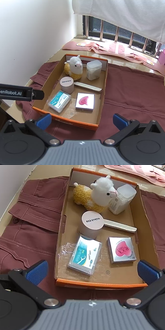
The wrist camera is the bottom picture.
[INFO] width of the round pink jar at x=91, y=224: 5.0 cm
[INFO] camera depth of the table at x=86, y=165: 56.5 cm
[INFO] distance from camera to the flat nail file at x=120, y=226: 39.5 cm
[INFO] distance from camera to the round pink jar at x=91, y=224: 32.4 cm
